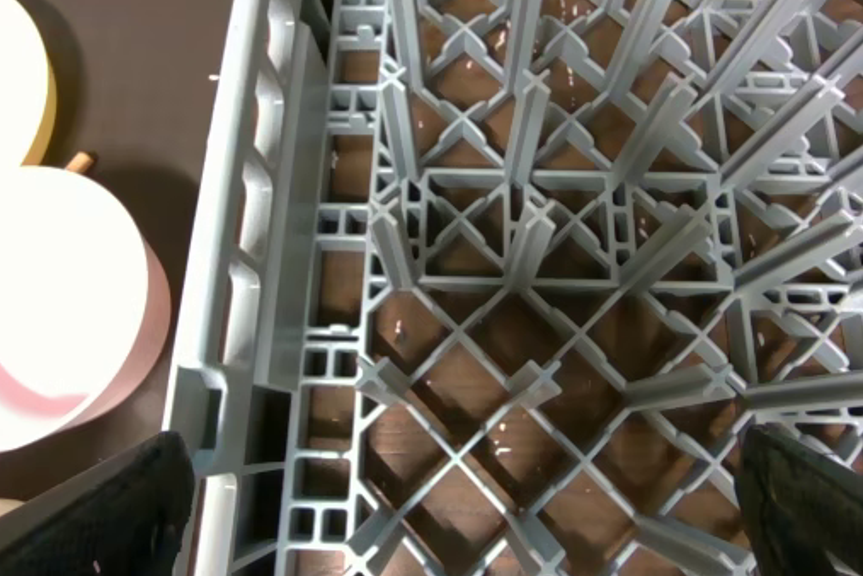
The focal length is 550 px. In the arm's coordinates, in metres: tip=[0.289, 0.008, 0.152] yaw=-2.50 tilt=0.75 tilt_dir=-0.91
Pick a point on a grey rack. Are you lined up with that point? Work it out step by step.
Grey rack: pixel (475, 312)
Spot straight below the gripper: (457, 467)
Error right in the picture ~ 0.007 m
Error up in the picture ~ 0.067 m
Picture right, in the arm's axes = (cos(yaw), sin(yaw)) = (cos(-2.50), sin(-2.50)) = (-0.801, -0.598)
Picture up, in the arm's axes = (-sin(yaw), cos(yaw)) = (0.598, -0.801)
Move = error right * picture right + error up * picture up = 0.007 * (-0.801, -0.598) + 0.067 * (0.598, -0.801) = (0.034, -0.058) m
Goal = tip + move = (0.289, 0.008) + (0.034, -0.058) = (0.323, -0.050) m
Length of the move = sqrt(0.034**2 + (-0.058)**2) = 0.067 m
Lined up (within 0.02 m)? 0.067 >= 0.02, so no
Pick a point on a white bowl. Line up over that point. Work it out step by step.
White bowl: pixel (16, 312)
Spot straight below the gripper: (457, 467)
Error right in the picture ~ -0.215 m
Error up in the picture ~ 0.068 m
Picture right, in the arm's axes = (cos(yaw), sin(yaw)) = (cos(-2.50), sin(-2.50)) = (-0.801, -0.598)
Picture up, in the arm's axes = (-sin(yaw), cos(yaw)) = (0.598, -0.801)
Move = error right * picture right + error up * picture up = -0.215 * (-0.801, -0.598) + 0.068 * (0.598, -0.801) = (0.213, 0.074) m
Goal = tip + move = (0.289, 0.008) + (0.213, 0.074) = (0.502, 0.082) m
Length of the move = sqrt(0.213**2 + 0.074**2) = 0.225 m
Lined up before moving (within 0.02 m)? 0.225 >= 0.02, so no
